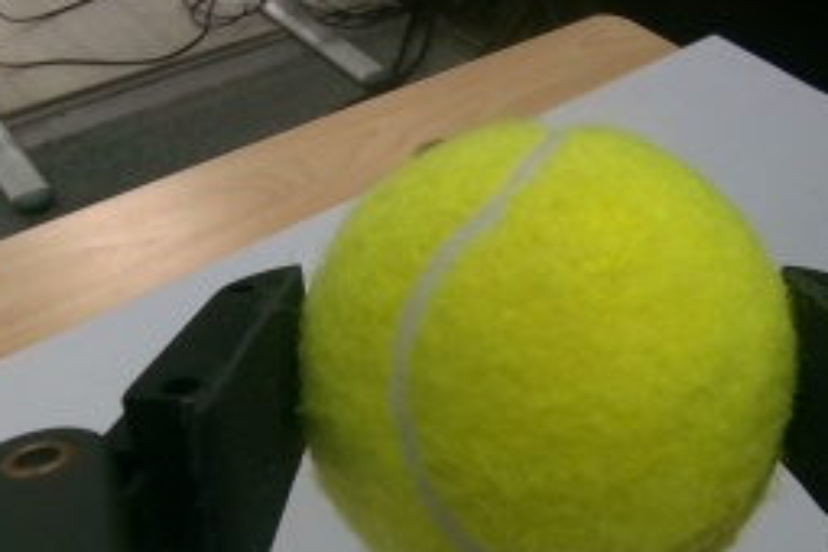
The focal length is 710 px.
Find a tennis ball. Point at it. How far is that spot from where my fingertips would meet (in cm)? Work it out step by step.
Where the fingertips would meet: at (523, 346), depth ≈ 10.8 cm
Tennis ball: at (547, 336), depth ≈ 8.3 cm
Forward = object depth − fingertip depth = 8.3 − 10.8 = -2.5 cm
Right of the fingertips ≈ 0.2 cm
Down from the fingertips ≈ 0.0 cm
Total distance = √(forward² + right² + down²) = √((-2.5)² + 0.2² + 0.0²) = 2.5 cm
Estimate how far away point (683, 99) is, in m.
0.48
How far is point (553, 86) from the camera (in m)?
0.51
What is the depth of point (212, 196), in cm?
39.9
